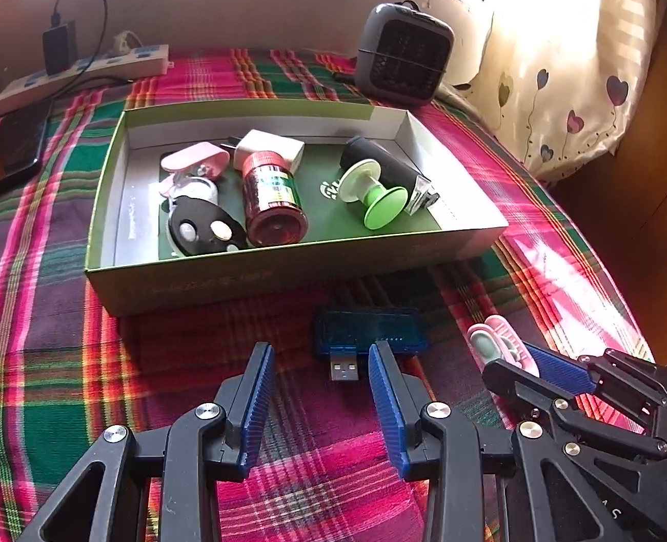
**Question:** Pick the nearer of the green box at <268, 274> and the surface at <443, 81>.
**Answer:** Weighing the green box at <268, 274> against the surface at <443, 81> for camera distance, the nearer is the green box at <268, 274>.

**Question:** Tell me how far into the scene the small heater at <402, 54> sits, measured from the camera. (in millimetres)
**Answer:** The small heater at <402, 54> lies at roughly 313 millimeters from the camera.

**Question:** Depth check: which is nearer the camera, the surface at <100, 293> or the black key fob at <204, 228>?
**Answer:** Of the surface at <100, 293> and the black key fob at <204, 228>, nearest the camera position is the surface at <100, 293>.

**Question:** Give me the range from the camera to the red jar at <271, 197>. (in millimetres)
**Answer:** From where the picture was taken, the red jar at <271, 197> is about 145 millimeters away.

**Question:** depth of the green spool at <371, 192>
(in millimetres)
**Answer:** Seen from the camera, the green spool at <371, 192> lies at a depth of 183 millimeters.

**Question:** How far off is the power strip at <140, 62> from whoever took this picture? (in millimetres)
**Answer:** The range from the camera to the power strip at <140, 62> is 260 millimeters.

